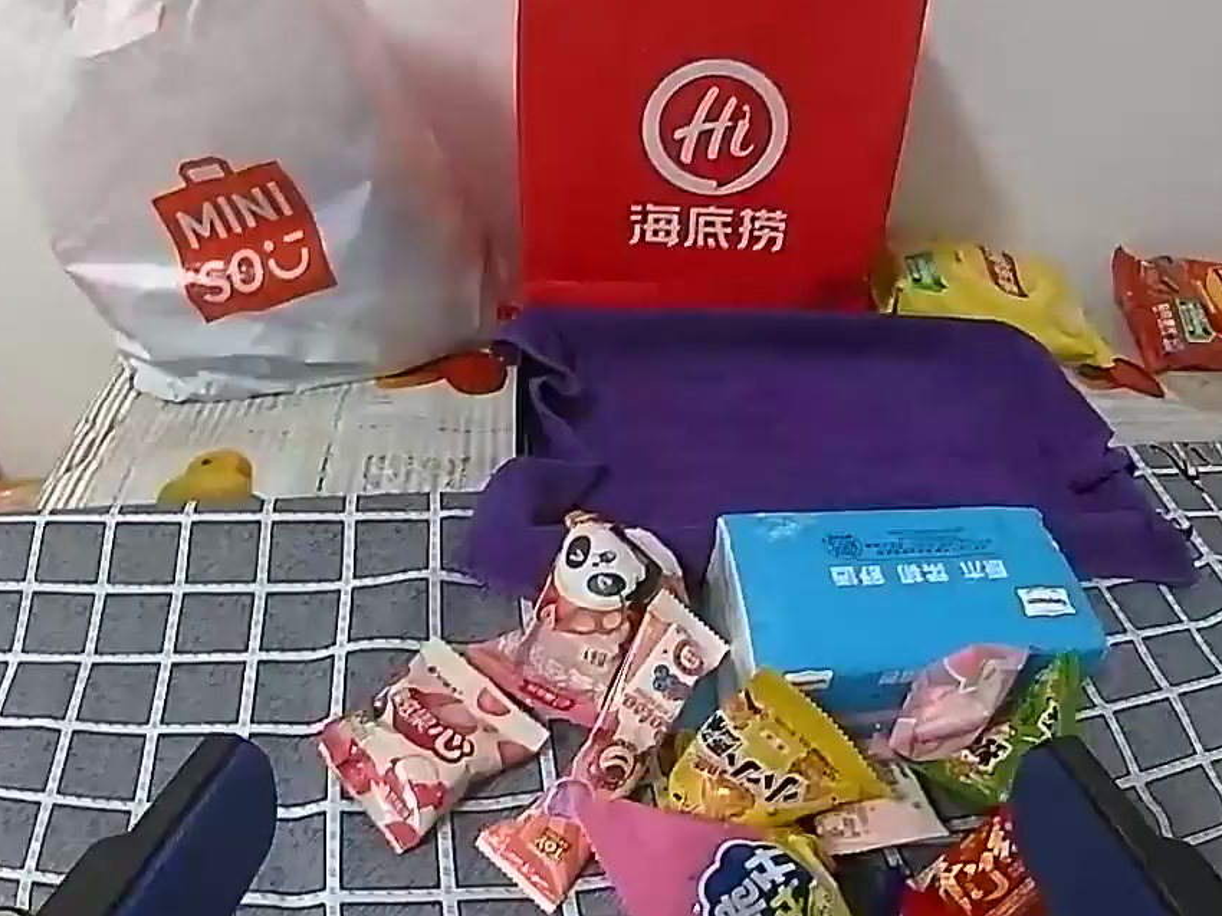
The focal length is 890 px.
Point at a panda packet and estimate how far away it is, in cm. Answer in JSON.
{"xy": [561, 662], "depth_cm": 33.7}
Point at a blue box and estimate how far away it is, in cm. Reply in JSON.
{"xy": [848, 604], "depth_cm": 33.2}
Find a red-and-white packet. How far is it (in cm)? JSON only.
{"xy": [442, 726], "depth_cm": 32.5}
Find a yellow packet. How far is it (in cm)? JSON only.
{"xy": [769, 759], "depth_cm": 28.0}
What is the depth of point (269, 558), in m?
0.399
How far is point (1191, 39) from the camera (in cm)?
56.4
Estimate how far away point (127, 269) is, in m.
0.444
